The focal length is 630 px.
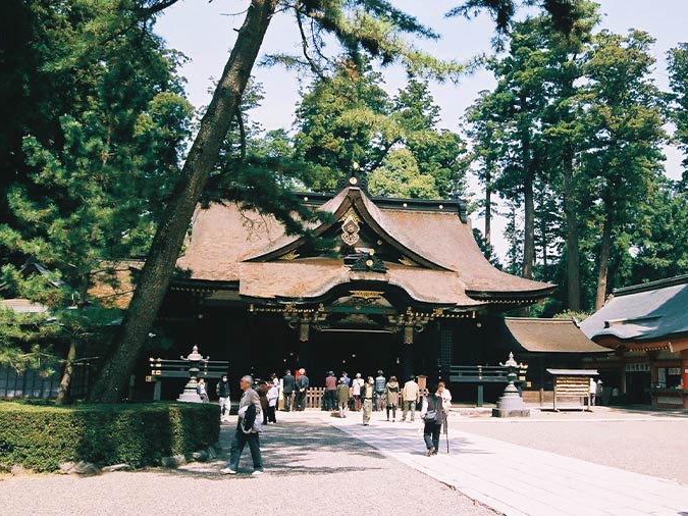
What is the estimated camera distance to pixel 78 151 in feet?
38.1

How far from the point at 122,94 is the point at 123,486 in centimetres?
764

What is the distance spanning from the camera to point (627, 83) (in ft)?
133

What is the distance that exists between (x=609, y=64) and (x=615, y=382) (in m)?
21.2

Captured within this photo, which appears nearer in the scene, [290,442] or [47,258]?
[47,258]

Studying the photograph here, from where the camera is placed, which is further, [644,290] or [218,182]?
[644,290]

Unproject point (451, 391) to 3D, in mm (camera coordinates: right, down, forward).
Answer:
(3912, 4869, 23107)

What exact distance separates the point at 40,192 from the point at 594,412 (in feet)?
69.5

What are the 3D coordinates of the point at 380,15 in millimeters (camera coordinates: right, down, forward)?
(691, -4576, 11896)

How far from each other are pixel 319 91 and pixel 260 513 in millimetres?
8734

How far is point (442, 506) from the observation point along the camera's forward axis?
292 inches

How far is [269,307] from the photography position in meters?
20.6

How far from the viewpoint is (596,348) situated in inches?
1051

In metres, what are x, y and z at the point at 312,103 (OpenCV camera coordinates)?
(-0.67, -3.28, 13.35)

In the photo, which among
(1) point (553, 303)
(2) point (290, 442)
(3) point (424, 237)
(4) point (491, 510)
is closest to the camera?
(4) point (491, 510)

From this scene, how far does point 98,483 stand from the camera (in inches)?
335

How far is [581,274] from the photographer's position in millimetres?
47812

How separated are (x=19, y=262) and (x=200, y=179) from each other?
1516cm

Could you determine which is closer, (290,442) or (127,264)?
(290,442)

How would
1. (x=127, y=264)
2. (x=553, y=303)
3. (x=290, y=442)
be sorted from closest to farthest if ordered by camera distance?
(x=290, y=442) → (x=127, y=264) → (x=553, y=303)

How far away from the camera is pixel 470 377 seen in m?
22.2

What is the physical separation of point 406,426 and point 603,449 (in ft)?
17.7

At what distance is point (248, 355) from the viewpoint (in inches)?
854
